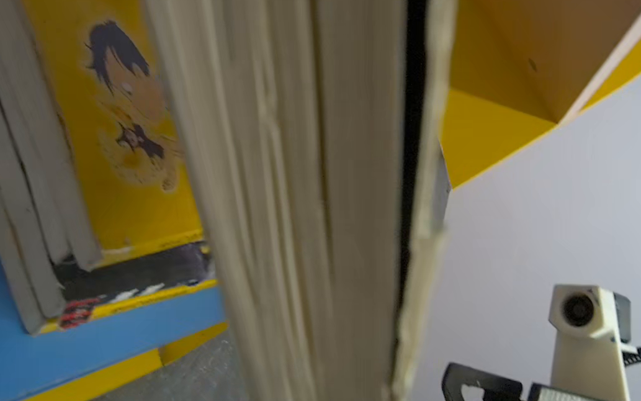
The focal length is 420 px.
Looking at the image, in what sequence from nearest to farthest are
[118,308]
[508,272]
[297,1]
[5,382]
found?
[297,1]
[5,382]
[118,308]
[508,272]

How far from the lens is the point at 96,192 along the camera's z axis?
0.575ft

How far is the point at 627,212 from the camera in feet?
1.995

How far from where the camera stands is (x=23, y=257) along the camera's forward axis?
182 millimetres

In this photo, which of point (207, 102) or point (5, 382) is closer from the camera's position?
point (207, 102)

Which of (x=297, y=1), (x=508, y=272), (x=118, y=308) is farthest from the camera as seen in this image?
(x=508, y=272)

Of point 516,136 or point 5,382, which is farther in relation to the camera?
point 516,136

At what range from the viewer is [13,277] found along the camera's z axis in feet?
0.604

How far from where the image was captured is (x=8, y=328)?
0.175 m

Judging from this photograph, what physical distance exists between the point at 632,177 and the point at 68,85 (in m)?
0.701

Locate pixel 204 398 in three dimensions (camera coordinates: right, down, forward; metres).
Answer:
(-0.121, 0.194, 0.433)

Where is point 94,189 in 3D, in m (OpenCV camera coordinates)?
(-0.094, -0.004, 0.175)

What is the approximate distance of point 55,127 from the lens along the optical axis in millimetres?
173

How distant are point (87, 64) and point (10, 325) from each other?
11.3 cm

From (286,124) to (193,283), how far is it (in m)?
0.224

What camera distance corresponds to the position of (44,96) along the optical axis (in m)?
0.174

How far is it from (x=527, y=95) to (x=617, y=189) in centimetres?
42.6

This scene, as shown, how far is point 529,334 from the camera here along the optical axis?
2.125ft

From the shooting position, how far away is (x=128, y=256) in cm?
18.4

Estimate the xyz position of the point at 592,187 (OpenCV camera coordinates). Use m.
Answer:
(0.402, -0.017, 0.619)

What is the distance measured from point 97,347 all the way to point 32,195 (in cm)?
7.5

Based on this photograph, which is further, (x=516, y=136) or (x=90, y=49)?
(x=516, y=136)

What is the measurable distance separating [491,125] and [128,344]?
0.885 feet
